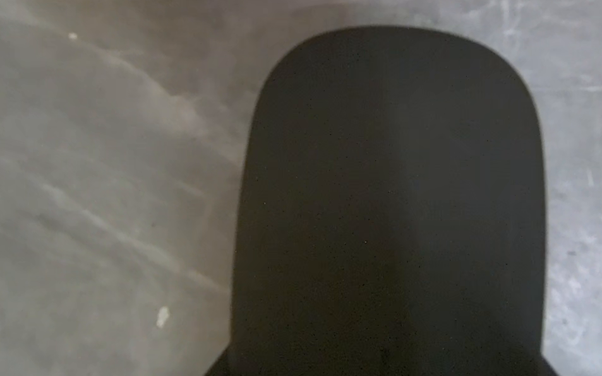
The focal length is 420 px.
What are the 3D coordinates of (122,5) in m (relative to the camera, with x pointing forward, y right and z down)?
(0.096, -0.038, -0.038)

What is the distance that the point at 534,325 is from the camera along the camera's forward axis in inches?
2.89

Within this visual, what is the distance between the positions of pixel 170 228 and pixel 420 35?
69 mm

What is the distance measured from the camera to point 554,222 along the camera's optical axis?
0.284 ft

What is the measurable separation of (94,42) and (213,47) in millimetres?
26

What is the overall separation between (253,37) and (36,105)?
0.051m

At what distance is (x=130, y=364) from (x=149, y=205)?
1.34 inches

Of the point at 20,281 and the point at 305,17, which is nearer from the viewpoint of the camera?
the point at 305,17

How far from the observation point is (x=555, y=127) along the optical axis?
84mm

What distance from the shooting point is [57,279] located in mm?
111

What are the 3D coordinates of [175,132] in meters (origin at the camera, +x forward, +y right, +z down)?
(0.101, -0.027, -0.012)

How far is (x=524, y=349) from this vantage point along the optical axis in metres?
0.073

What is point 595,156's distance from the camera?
0.272 ft

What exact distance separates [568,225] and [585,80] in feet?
0.099

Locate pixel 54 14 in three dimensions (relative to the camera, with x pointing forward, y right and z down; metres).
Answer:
(0.099, -0.053, -0.037)

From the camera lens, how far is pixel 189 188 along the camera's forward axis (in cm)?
10.3

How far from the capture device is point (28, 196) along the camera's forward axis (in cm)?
10.9

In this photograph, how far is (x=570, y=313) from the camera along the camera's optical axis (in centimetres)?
9.0

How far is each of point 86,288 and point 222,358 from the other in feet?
0.127
